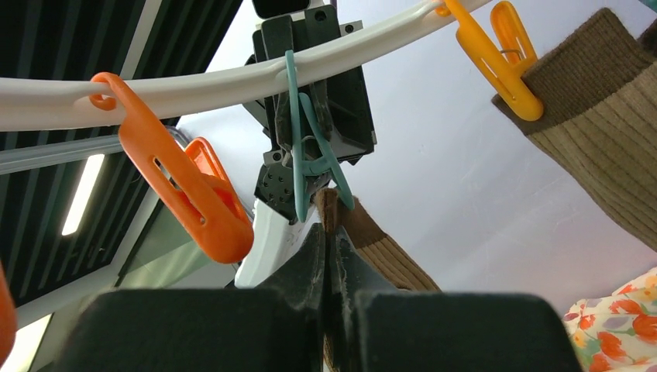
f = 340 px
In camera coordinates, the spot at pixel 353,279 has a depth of 8.4 centimeters.
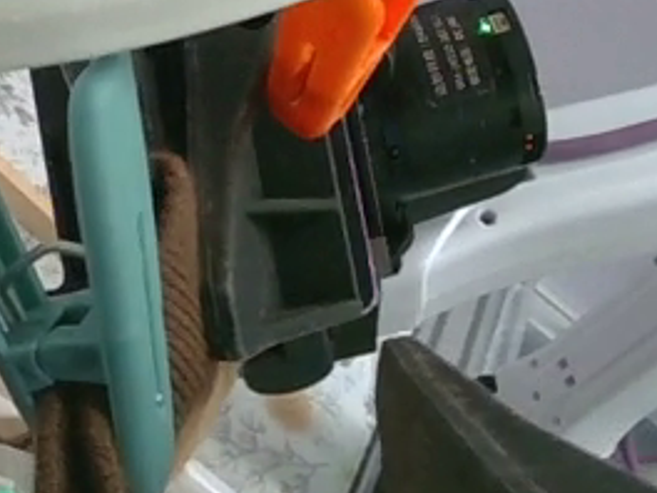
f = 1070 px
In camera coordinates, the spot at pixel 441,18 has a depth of 32.0 centimeters.
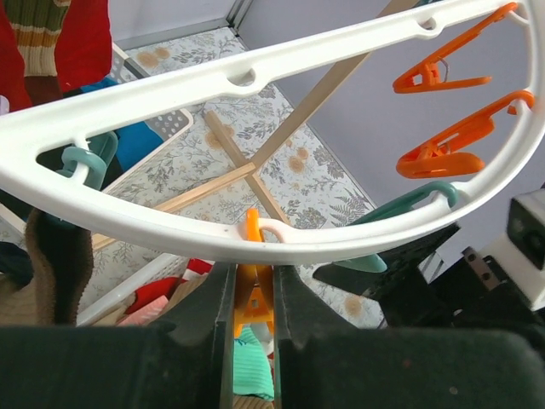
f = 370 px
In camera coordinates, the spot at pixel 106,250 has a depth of 50.3 centimeters.
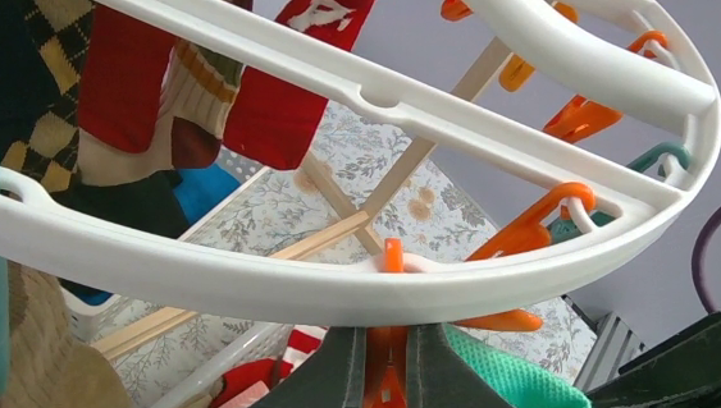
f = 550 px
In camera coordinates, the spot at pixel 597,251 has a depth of 13.2 centimeters.
